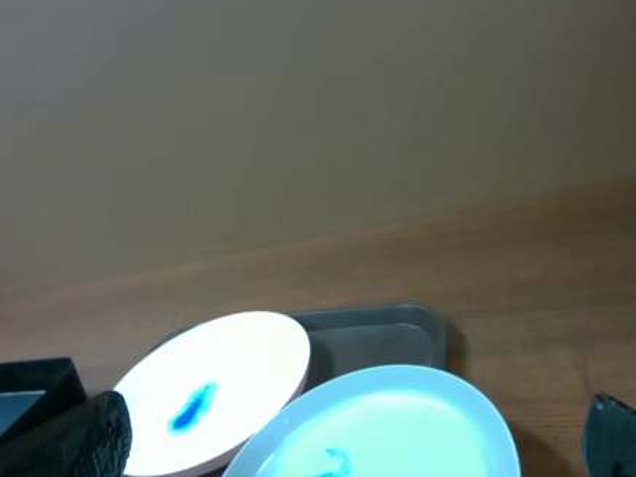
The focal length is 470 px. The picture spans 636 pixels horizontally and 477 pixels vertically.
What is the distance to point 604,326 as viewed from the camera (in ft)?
1.11

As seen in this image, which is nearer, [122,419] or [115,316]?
[122,419]

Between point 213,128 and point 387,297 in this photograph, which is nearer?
point 387,297

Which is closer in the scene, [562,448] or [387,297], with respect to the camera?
[562,448]

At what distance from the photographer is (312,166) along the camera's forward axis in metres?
0.61

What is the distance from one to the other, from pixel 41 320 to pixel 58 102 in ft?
0.96

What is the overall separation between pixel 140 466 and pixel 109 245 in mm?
450

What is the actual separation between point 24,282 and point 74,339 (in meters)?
0.28

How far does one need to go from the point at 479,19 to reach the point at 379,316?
1.108ft

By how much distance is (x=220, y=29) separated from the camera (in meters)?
0.56

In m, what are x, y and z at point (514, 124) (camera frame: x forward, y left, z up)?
(0.539, -0.232, 0.135)

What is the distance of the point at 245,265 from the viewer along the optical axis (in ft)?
2.07

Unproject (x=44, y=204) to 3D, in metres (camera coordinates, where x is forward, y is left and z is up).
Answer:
(0.719, 0.396, 0.050)

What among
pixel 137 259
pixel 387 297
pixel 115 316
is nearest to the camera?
pixel 387 297

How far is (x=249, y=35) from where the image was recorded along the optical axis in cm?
55.3

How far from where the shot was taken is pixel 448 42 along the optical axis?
1.689 feet

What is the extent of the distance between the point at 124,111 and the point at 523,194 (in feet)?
1.70

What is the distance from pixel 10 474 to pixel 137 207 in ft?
2.18

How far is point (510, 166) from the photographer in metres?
0.56

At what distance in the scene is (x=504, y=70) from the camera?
51.6cm

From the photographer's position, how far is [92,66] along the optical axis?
23.90 inches

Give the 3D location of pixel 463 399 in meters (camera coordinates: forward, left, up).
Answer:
(0.291, -0.092, -0.102)

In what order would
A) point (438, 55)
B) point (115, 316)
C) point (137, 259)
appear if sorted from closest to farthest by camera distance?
point (438, 55), point (115, 316), point (137, 259)
